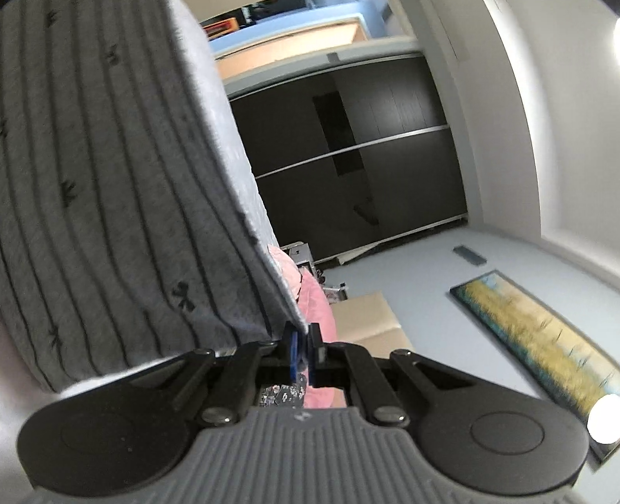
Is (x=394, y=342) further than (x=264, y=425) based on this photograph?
Yes

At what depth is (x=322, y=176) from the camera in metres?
2.404

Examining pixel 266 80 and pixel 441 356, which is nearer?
pixel 441 356

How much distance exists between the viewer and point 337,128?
2.306 m

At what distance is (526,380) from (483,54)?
87.92 inches

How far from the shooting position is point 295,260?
6.156 feet

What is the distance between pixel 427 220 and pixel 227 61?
2970mm

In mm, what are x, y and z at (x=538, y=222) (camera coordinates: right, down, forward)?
(1819, -256, 1782)

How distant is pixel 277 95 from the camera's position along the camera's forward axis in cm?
220.1

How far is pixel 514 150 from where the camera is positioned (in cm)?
178.6

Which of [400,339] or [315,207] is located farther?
[315,207]

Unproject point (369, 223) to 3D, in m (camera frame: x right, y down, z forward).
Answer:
(0.526, -0.258, 2.554)

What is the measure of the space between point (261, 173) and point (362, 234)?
3.391 feet

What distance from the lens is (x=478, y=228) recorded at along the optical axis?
2.588m

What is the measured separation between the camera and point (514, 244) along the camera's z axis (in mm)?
2018

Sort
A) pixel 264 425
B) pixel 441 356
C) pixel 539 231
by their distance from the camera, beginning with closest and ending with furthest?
pixel 264 425 → pixel 441 356 → pixel 539 231

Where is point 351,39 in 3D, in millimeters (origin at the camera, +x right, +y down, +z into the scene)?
(532, -2702, 2957)

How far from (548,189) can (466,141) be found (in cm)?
94.7

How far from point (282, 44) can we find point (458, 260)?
3088mm

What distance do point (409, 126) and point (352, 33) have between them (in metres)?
1.763

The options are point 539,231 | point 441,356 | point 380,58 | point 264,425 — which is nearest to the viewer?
point 264,425

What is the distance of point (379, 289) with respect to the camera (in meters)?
2.109

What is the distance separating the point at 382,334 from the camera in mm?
1464
